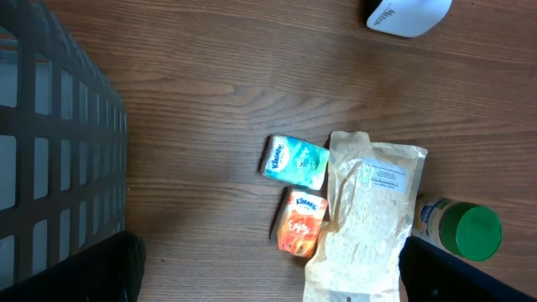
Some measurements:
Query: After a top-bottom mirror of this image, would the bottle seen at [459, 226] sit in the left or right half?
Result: right
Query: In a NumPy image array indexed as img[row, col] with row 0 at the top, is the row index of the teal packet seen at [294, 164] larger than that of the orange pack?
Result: no
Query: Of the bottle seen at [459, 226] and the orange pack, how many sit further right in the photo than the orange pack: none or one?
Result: one
